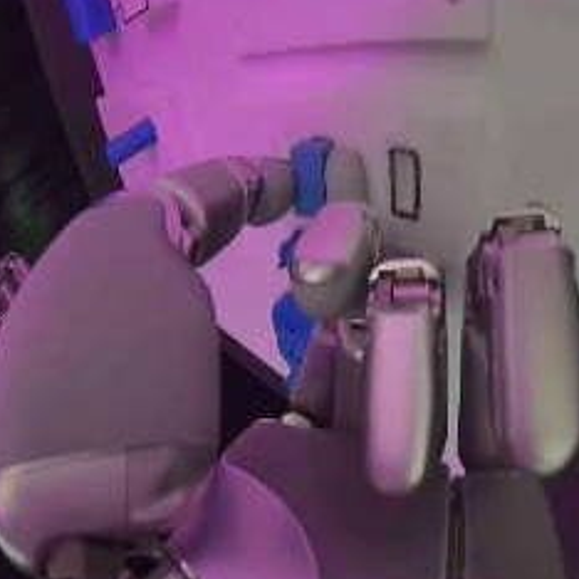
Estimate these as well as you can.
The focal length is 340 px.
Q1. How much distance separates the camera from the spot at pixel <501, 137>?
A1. The depth is 8.9 cm.

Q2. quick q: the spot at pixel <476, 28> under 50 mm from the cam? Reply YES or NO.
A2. NO.

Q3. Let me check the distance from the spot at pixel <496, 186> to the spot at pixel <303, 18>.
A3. Roughly 8.4 cm.

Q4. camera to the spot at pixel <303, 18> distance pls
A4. Somewhere near 10.5 cm.

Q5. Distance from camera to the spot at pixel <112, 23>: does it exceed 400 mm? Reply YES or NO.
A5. NO.

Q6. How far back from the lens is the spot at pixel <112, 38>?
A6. Looks like 21.7 cm.

